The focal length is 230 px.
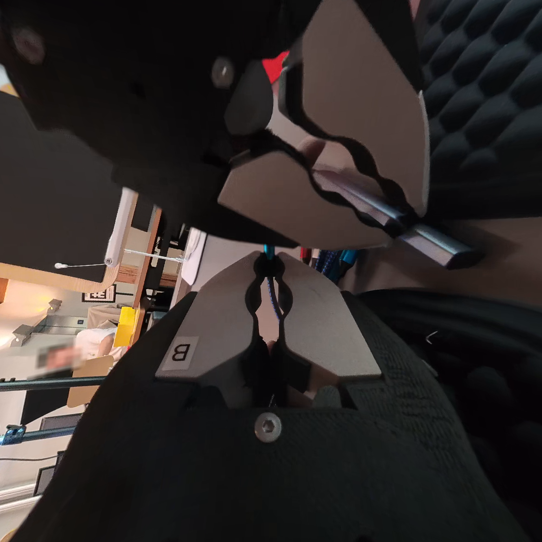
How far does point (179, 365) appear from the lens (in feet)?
0.218

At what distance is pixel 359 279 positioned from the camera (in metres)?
0.149

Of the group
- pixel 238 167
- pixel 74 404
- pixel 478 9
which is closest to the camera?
pixel 238 167

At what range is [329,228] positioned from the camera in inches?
3.81

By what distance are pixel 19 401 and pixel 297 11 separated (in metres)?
5.873

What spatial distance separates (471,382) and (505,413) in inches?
0.41

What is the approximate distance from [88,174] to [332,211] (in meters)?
0.519

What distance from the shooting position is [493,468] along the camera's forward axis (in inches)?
2.82

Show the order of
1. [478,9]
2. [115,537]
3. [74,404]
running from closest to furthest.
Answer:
[115,537], [478,9], [74,404]

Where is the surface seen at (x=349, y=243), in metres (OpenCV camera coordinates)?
(0.035, -0.012, 0.103)

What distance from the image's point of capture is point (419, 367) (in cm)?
6.5

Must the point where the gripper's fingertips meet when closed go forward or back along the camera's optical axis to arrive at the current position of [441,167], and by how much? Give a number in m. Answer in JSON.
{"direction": "back", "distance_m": 0.040}

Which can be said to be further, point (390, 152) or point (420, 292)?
point (420, 292)

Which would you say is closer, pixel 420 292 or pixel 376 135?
pixel 376 135

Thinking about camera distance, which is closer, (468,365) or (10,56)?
(10,56)

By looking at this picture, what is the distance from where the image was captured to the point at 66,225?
427mm

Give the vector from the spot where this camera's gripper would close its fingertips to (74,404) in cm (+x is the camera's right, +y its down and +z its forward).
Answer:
(-135.4, 93.4, 142.5)

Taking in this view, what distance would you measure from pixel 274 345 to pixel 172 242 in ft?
7.688

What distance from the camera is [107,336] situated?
1.990m

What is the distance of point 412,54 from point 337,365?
94mm

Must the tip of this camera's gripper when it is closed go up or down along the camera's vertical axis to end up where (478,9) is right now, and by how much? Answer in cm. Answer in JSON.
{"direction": "up", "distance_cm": 10.9}

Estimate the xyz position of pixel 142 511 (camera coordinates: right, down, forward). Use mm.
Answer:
(-22, 41, 39)

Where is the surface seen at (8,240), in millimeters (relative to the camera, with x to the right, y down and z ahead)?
(-474, -54, 410)

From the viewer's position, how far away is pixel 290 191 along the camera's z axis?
0.276 ft

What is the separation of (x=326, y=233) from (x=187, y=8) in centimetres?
7.6

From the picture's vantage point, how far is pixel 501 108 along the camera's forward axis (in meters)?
0.089

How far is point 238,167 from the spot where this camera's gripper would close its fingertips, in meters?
0.072
